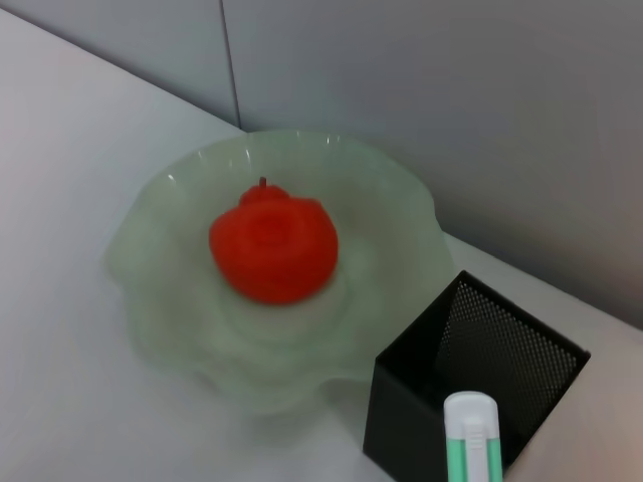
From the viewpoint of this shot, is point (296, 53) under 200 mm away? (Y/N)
N
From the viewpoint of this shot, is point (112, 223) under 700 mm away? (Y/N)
Y
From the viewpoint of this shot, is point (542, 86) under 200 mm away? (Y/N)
N
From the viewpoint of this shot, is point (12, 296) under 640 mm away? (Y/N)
Y
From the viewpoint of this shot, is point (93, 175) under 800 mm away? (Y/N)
Y
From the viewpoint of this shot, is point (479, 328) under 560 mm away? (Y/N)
Y
